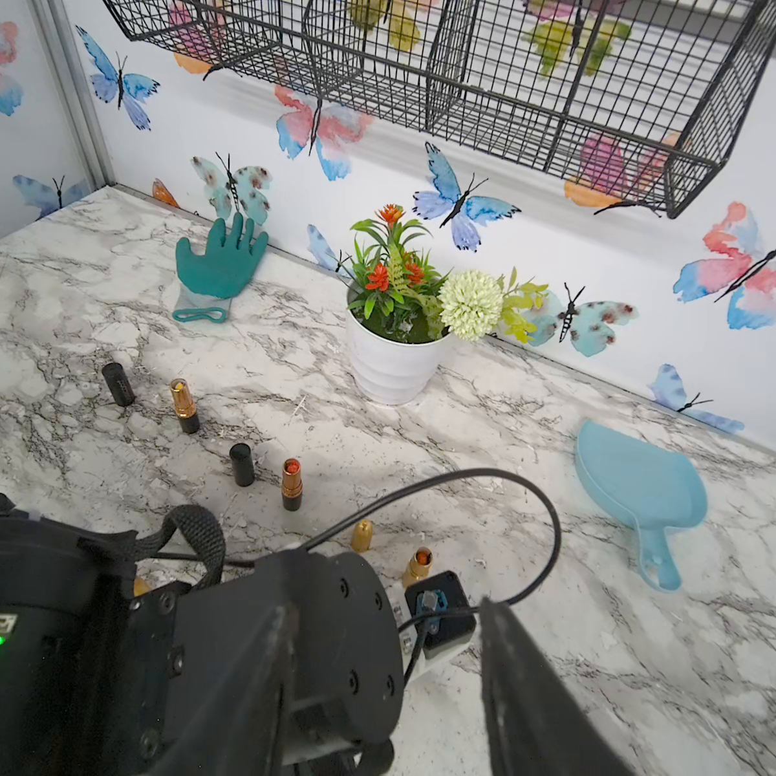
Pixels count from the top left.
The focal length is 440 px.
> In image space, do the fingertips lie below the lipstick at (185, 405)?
Yes.
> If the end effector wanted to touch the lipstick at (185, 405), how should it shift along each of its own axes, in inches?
The TCP reaches the lipstick at (185, 405) after a tool-frame translation of 8 in to the left, 5 in down and 13 in forward.
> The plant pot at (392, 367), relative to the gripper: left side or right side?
The answer is right.
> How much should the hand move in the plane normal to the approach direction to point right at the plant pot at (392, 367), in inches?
Go 1 in to the right and 4 in down.
